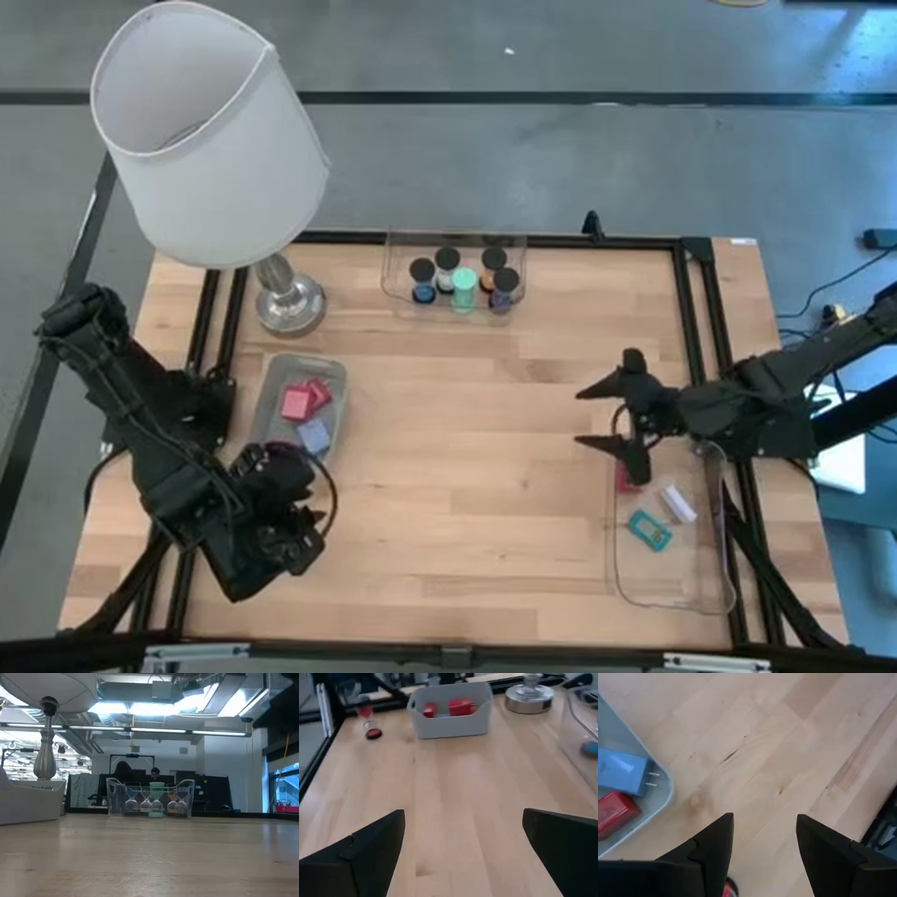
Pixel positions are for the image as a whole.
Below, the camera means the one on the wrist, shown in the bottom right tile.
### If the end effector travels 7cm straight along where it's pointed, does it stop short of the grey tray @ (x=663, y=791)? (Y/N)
Y

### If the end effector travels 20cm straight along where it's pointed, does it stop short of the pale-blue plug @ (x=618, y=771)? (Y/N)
N

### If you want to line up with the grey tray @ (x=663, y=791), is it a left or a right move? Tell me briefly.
Should be left.

